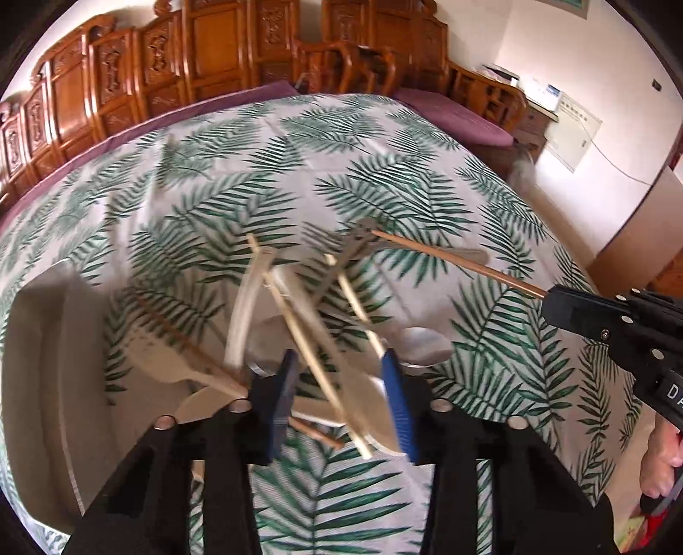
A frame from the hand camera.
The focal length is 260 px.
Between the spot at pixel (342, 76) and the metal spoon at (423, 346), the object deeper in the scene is the spot at pixel (342, 76).
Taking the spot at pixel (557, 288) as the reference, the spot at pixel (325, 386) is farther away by 4.4 cm.
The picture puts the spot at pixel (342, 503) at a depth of 11.7 cm.
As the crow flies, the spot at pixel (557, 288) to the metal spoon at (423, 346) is 9.1 cm.
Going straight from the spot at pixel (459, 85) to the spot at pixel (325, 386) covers 148.9 cm.
